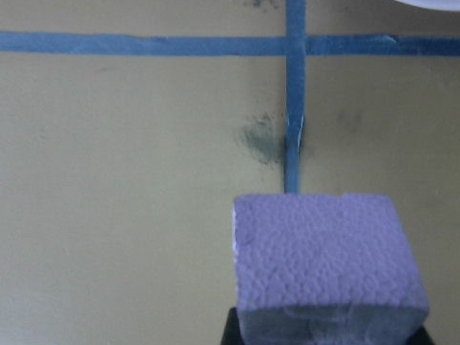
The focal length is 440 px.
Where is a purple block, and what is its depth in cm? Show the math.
Pixel: (332, 299)
Edge pixels: (238, 297), (426, 297)
Size in the image = 426 - 238 = 188 px
True size ≈ 5.4 cm
Distance from the camera = focal length * true size / size in the image = 440 * 5.4 / 188 = 12.6 cm
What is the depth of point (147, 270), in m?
0.296
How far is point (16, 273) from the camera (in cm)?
29.8
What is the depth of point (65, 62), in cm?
23.8
